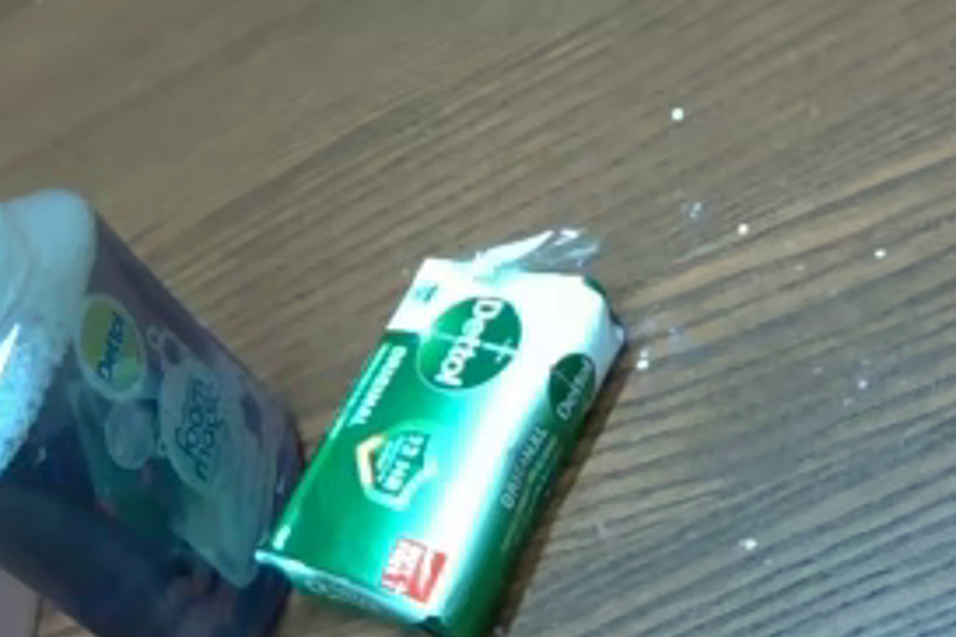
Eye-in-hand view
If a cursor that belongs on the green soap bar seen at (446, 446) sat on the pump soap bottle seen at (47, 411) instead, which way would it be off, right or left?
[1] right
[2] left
2
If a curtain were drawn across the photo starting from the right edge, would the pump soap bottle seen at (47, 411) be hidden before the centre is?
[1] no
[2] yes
1
